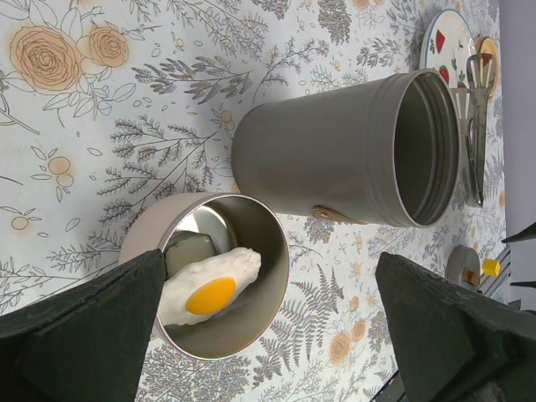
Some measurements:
Query: From the tips of the fingers, how far is it to the small tin at (272, 238)?
Result: 151 mm.
Query: Sideways adjustment for the tall can at (316, 155)?
Result: 29 mm to the right.
Query: Q: lateral offset of the egg at (212, 280) from the end effector's fingertips.
Result: 44 mm to the left.
Query: how far is the tall can at (316, 155) in front of gripper along the direction its pointing
Result: 121 mm.
